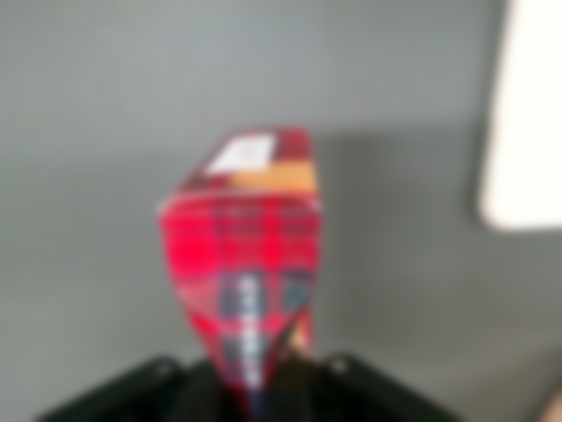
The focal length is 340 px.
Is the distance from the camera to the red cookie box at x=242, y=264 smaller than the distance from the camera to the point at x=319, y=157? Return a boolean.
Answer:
true
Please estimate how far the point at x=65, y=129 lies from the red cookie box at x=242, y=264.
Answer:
about 293 millimeters
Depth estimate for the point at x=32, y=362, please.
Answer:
about 419 millimeters
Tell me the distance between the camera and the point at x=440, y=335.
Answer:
about 404 millimeters
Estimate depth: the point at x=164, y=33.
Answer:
about 279 millimeters
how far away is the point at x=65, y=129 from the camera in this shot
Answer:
about 309 millimeters
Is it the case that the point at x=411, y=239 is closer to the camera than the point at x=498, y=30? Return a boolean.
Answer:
false
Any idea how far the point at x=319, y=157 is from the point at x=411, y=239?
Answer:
about 131 millimeters
